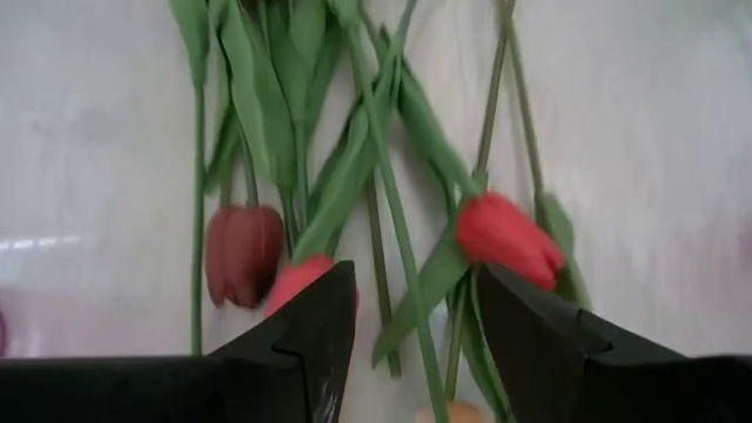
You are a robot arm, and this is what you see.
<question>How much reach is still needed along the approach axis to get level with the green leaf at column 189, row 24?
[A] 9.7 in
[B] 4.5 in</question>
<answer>[B]</answer>
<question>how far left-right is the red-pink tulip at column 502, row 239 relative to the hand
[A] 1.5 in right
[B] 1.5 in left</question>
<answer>[A]</answer>
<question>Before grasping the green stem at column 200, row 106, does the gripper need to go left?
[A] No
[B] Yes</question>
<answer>[B]</answer>
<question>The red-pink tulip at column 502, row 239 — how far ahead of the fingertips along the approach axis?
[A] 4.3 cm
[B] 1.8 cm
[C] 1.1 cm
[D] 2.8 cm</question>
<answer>[A]</answer>
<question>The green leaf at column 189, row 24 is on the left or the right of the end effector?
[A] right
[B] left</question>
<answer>[B]</answer>
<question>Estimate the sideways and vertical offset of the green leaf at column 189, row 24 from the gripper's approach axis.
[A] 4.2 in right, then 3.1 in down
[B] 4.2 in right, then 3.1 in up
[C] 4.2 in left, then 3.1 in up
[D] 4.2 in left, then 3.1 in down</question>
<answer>[C]</answer>
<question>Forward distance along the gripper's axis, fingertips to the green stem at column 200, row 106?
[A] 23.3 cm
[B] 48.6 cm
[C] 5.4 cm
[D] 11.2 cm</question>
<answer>[D]</answer>
